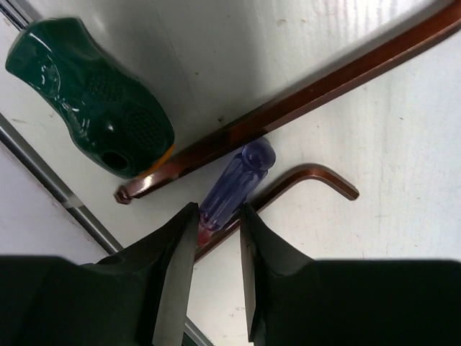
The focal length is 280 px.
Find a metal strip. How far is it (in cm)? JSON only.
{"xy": [43, 180], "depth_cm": 15.8}
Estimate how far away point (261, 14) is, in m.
0.095
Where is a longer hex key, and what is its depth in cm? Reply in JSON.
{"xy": [324, 86], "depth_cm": 10.8}
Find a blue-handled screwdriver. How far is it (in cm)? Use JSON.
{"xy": [241, 180], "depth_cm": 12.9}
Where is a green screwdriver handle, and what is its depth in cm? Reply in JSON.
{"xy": [94, 94], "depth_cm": 9.3}
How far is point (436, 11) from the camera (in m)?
0.090
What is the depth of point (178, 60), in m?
0.108
